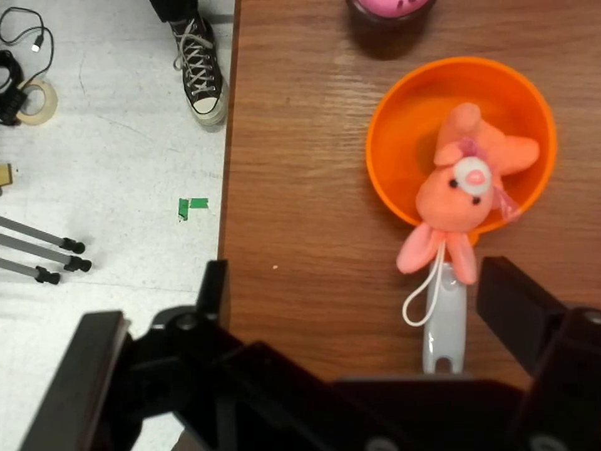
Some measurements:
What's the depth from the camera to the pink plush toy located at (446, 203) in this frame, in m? 0.22
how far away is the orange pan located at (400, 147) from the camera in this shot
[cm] 27
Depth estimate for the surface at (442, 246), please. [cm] 24
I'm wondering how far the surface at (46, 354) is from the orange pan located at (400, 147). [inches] 44
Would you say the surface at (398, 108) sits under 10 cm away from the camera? No
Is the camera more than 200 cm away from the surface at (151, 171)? No
